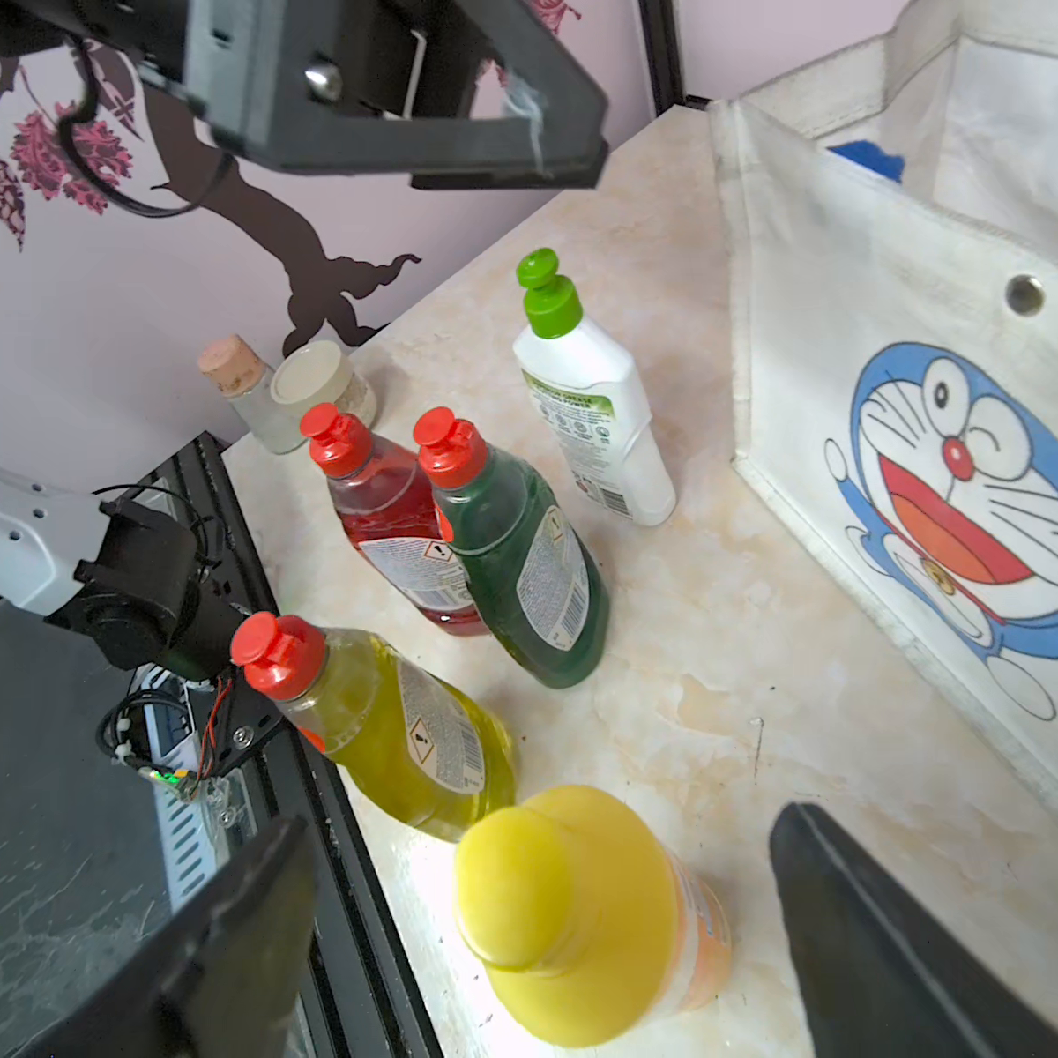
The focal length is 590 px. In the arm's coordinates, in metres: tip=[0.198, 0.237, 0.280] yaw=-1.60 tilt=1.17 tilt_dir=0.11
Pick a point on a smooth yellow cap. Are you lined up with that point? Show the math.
Smooth yellow cap: at (510, 853)
Spot straight below the gripper: (622, 904)
Error right in the image ≈ -0.017 m
Error up in the image ≈ 0.006 m
Image right, in the arm's axes = (cos(yaw), sin(yaw)) = (cos(-1.60), sin(-1.60)) = (-0.029, -1.000)
Image up, in the arm's axes = (-sin(yaw), cos(yaw)) = (1.000, -0.029)
Move = error right × image right + error up × image up = -0.017 × (-0.029, -1.000) + 0.006 × (1.000, -0.029) = (0.006, 0.017) m
Target = tip + move = (0.198, 0.237) + (0.006, 0.017) = (0.204, 0.254) m
Distance to move = √(0.006² + 0.017²) = 0.018 m
Lined up (within 0.02 m)? 0.018 < 0.02, so yes
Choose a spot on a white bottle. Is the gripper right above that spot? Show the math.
White bottle: at (581, 368)
Spot straight below the gripper: (622, 904)
Error right in the image ≈ -0.016 m
Error up in the image ≈ 0.251 m
Image right, in the arm's axes = (cos(yaw), sin(yaw)) = (cos(-1.60), sin(-1.60)) = (-0.029, -1.000)
Image up, in the arm's axes = (-sin(yaw), cos(yaw)) = (1.000, -0.029)
Move = error right × image right + error up × image up = -0.016 × (-0.029, -1.000) + 0.251 × (1.000, -0.029) = (0.251, 0.009) m
Target = tip + move = (0.198, 0.237) + (0.251, 0.009) = (0.449, 0.246) m
Distance to move = √(0.251² + 0.009²) = 0.251 m
Lined up (within 0.02 m)? 0.251 ≥ 0.02, so no
